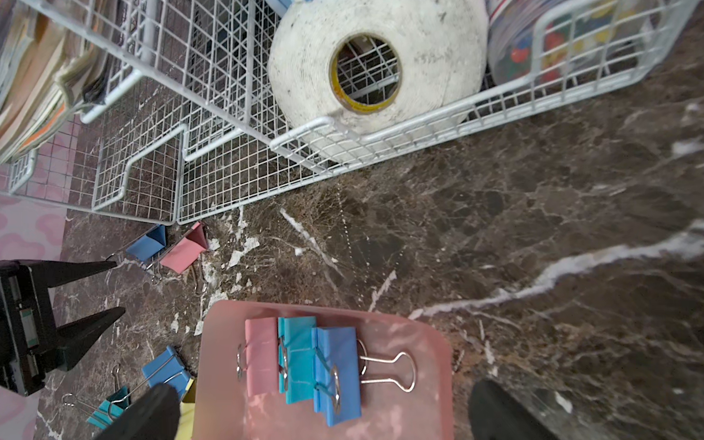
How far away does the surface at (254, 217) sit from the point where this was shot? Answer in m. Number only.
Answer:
0.288
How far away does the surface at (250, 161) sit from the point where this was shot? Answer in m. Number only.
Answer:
0.304
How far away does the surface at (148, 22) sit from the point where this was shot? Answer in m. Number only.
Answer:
0.126
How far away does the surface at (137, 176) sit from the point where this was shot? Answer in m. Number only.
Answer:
0.432
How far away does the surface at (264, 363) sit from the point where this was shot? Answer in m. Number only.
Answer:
0.227
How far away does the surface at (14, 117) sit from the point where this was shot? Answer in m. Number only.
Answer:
0.169
